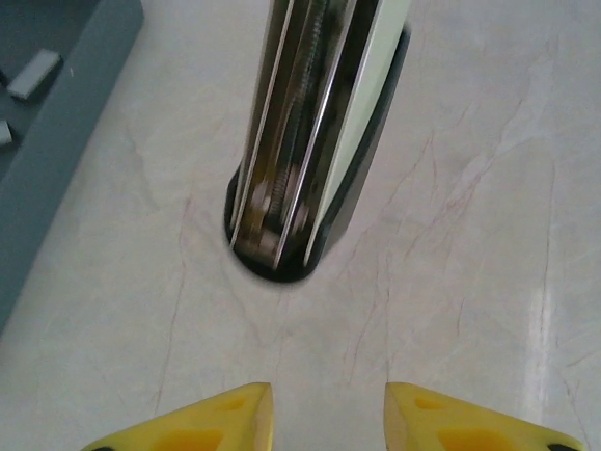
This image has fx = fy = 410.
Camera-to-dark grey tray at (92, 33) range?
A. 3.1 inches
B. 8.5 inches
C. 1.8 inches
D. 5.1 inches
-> B
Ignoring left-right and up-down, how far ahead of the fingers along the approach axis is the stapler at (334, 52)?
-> 0.6 inches.
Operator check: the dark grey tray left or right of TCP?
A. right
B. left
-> B
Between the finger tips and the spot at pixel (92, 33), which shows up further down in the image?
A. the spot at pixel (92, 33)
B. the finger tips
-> B
